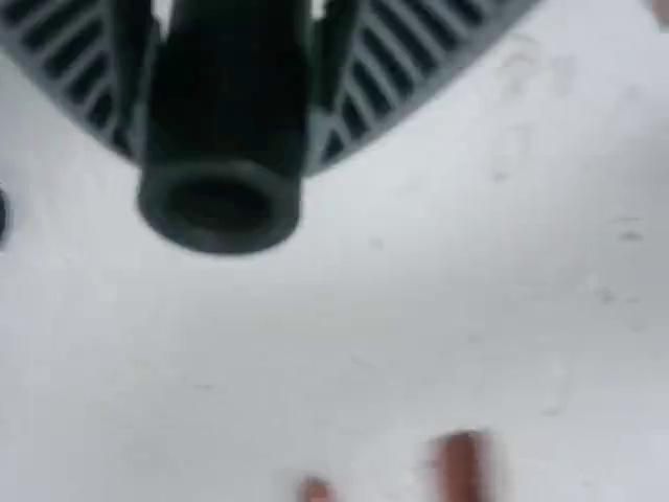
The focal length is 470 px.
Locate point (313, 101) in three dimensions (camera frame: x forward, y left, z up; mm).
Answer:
(83, 3, 25)

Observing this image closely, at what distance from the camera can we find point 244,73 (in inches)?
3.02

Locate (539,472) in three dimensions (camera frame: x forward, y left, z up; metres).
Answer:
(0.207, -0.092, -0.099)

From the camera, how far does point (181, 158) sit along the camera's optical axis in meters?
0.07

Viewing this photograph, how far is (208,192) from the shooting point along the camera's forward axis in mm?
85

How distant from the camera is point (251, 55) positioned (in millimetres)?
78

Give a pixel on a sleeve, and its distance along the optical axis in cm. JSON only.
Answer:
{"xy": [220, 157], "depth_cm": 7.3}

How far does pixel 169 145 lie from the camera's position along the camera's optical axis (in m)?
0.07

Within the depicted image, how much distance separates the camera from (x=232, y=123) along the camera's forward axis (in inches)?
2.90

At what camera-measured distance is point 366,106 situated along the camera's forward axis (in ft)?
0.26

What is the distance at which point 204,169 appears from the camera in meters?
0.07
